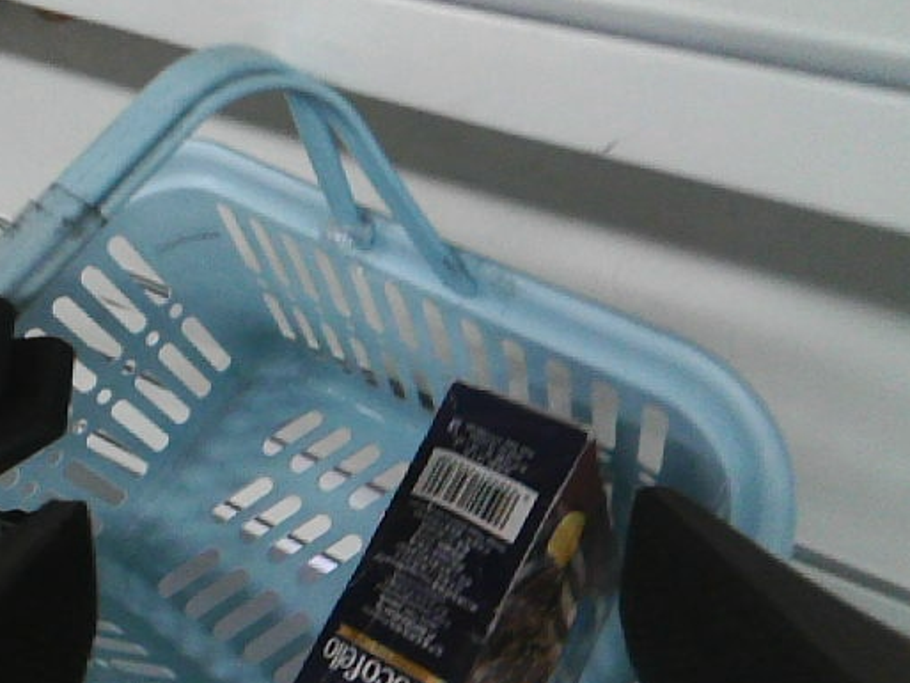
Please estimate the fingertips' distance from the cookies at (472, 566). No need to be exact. 11 cm
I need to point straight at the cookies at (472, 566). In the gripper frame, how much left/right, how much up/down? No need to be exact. 3 cm right, 6 cm down
